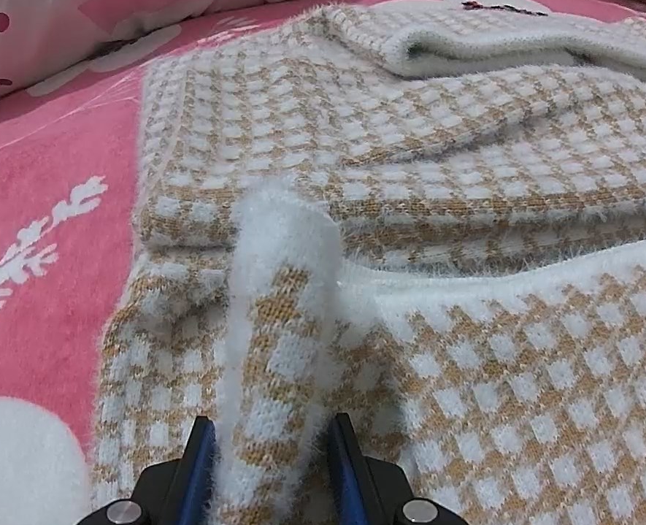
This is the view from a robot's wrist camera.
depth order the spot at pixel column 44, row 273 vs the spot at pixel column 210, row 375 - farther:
the spot at pixel column 44, row 273
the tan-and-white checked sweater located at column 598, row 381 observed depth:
10.5cm
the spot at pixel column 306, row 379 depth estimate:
8.7cm
